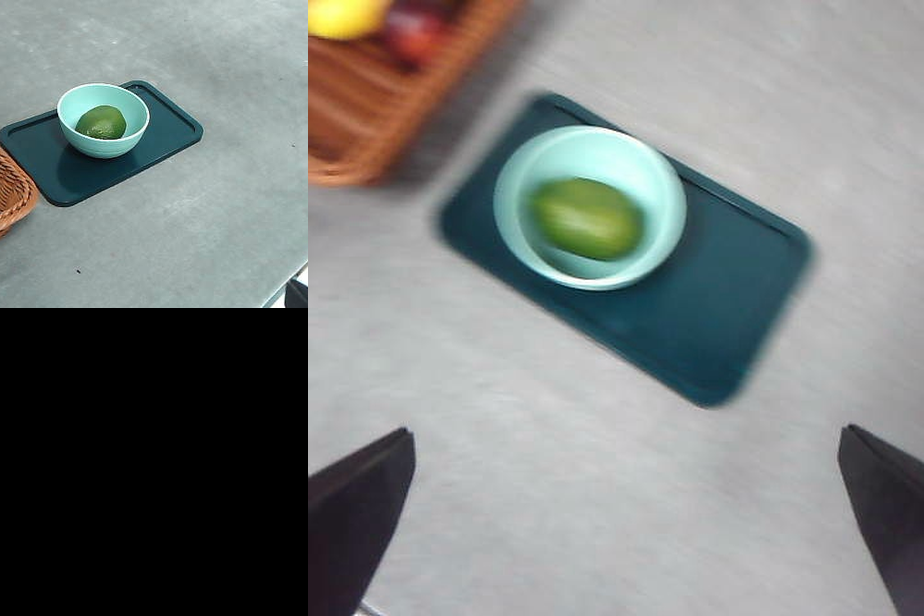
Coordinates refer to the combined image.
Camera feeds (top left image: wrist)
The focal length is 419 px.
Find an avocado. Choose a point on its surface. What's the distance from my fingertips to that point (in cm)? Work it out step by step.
Where the fingertips would meet: pixel (134, 293), depth ≈ 12.3 cm
Avocado: pixel (102, 122), depth ≈ 55.7 cm
Forward = object depth − fingertip depth = 55.7 − 12.3 = 43.4 cm
Right of the fingertips ≈ -4.0 cm
Down from the fingertips ≈ -12.3 cm
Straight-line distance = √(forward² + right² + down²) = √(43.4² + (-4.0)² + (-12.3)²) = 45.3 cm
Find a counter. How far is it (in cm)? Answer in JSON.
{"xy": [218, 239], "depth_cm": 50.4}
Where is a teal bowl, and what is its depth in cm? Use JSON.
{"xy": [71, 127], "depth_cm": 56.6}
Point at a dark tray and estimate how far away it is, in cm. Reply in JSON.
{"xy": [165, 130], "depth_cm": 62.4}
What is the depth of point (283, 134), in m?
0.658
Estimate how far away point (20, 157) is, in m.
0.548
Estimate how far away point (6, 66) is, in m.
0.685
